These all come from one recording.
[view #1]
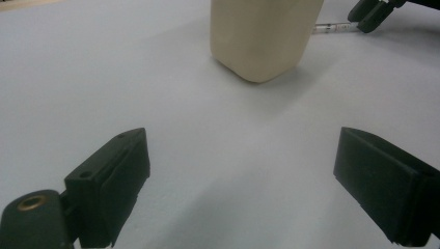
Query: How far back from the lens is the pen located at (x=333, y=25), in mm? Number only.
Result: 321
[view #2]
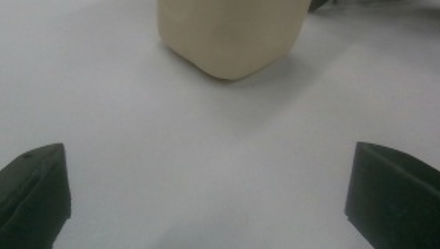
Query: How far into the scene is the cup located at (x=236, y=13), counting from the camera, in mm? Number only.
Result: 189
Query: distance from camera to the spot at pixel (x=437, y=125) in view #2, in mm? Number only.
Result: 233
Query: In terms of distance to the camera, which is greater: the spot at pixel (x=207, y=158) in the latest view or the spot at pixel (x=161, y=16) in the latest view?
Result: spot at pixel (x=161, y=16) in the latest view
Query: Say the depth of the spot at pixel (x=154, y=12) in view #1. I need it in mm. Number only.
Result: 319
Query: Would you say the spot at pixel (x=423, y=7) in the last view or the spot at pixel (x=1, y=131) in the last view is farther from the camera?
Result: spot at pixel (x=423, y=7) in the last view
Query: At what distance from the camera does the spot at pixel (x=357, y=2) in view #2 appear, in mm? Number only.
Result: 343
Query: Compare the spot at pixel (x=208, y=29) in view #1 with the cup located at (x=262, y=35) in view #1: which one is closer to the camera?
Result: cup located at (x=262, y=35) in view #1
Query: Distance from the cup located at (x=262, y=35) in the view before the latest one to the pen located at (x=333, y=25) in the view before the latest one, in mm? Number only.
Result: 204
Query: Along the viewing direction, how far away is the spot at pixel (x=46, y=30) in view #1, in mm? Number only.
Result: 266
